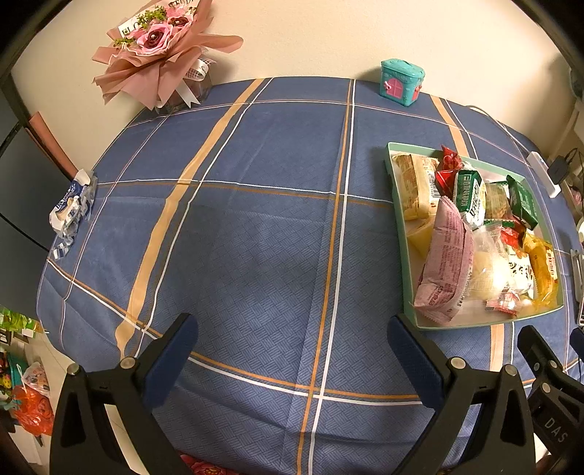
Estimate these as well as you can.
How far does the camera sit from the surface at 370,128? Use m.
0.309 m
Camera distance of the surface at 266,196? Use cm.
27.0 cm
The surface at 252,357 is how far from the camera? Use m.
0.192 m
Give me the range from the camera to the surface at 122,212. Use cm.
29.8 cm
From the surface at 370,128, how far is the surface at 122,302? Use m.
0.445 m
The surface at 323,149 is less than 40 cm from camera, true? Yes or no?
yes
